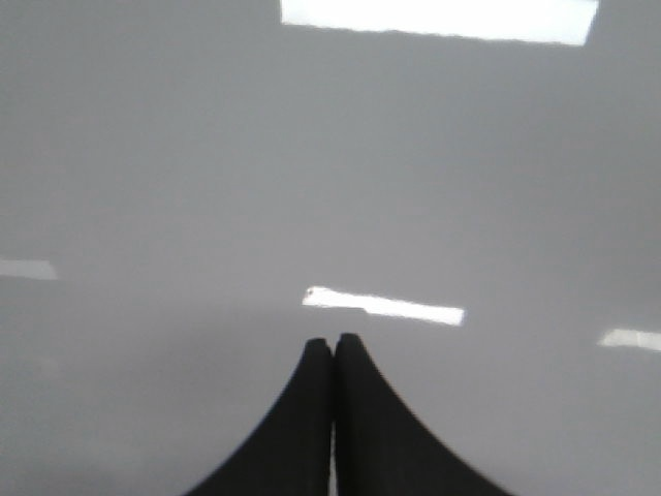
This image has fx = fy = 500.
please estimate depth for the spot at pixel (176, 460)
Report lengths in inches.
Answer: 7.7
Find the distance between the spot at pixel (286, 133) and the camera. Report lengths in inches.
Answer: 8.4
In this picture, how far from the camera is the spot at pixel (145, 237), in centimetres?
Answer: 20.7
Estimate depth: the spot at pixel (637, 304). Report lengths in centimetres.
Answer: 20.2
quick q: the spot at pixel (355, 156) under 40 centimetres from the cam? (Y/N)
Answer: Y.
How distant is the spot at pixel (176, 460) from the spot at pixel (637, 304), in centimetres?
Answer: 19.0
